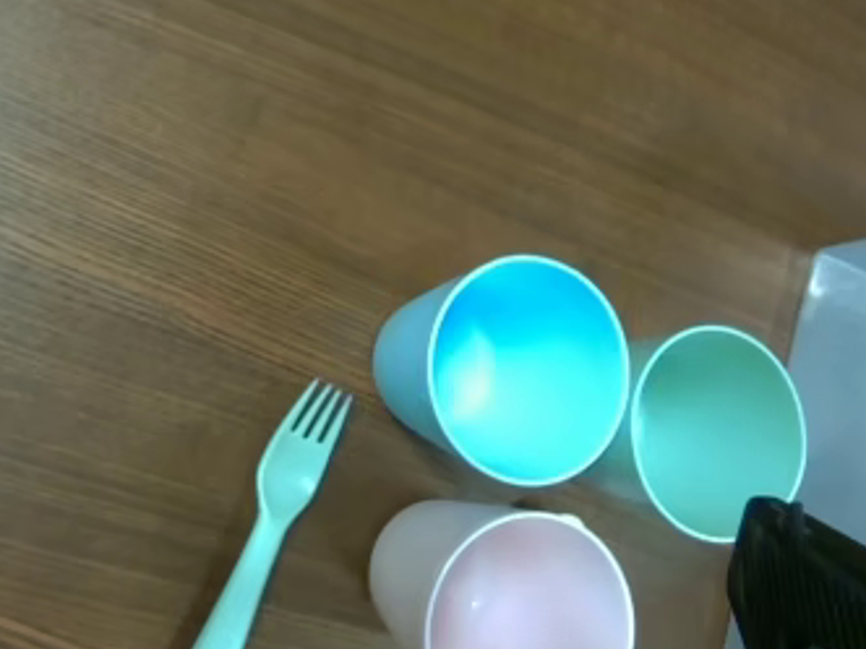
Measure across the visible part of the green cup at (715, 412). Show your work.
Real span: about 7.5 cm
Opposite edges: (675, 527), (743, 333)
Apparent span = sqrt((743 - 675)^2 + (527 - 333)^2) = 206 px
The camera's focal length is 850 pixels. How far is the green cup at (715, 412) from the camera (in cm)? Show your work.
Depth = focal length * real span / apparent span = 850 * 7.5 / 206 = 30.9 cm
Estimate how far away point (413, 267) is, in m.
0.365
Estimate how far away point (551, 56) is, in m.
0.398
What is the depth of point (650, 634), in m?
0.376
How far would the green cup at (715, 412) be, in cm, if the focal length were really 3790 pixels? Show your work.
Depth = focal length * real span / apparent span = 3790 * 7.5 / 206 = 138.0 cm
